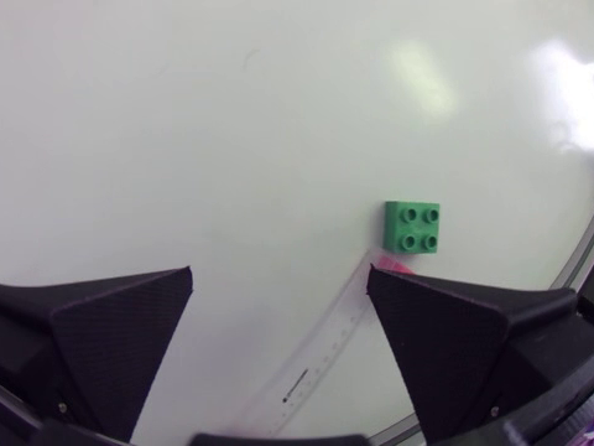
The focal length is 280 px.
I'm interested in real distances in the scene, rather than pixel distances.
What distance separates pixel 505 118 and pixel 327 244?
190 millimetres

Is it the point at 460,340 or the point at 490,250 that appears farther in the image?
the point at 490,250

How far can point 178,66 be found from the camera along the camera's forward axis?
6.33 inches

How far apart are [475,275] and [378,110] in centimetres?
14.7

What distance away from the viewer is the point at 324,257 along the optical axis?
0.178 meters

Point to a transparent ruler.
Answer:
(327, 353)

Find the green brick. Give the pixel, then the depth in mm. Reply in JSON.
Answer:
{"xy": [415, 228], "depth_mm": 160}

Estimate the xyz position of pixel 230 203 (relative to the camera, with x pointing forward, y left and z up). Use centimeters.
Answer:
(17.1, 4.1, 1.2)

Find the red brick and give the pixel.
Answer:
(392, 263)

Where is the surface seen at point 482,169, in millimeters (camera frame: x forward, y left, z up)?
(181, -145, 39)

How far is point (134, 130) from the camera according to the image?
16.2 cm

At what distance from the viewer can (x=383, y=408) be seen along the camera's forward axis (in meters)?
0.193

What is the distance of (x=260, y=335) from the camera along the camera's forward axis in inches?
7.06

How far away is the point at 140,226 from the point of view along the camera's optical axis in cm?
16.8

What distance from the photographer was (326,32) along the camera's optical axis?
0.166m

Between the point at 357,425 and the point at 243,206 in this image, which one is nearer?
the point at 243,206

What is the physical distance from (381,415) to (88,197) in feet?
0.962

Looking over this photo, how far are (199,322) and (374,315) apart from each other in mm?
120

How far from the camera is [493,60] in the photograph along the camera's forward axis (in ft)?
0.576
